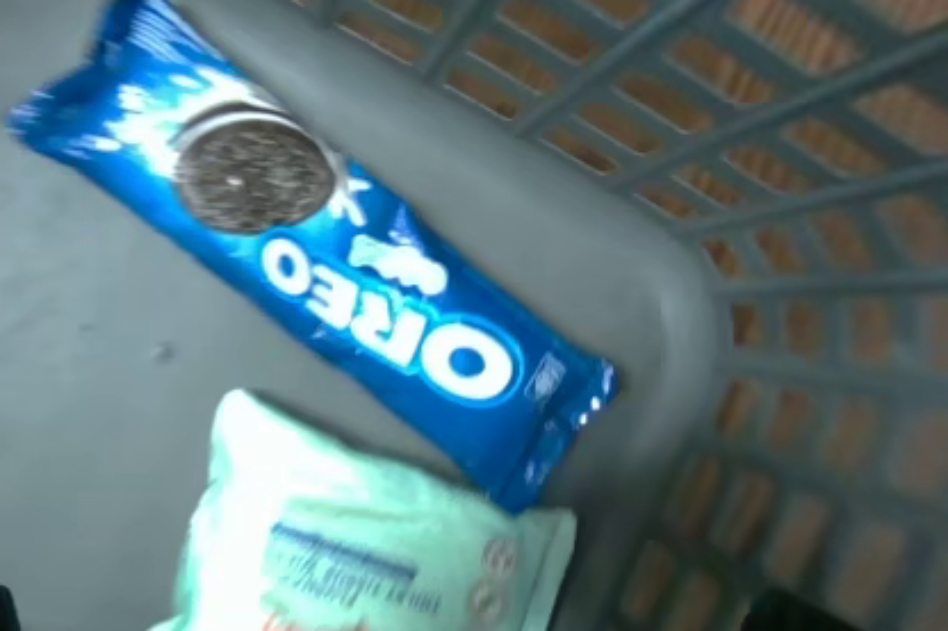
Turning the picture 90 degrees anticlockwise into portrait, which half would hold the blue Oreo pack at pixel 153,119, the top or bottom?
Bottom

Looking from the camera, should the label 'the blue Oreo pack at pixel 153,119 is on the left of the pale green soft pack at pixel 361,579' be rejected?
No

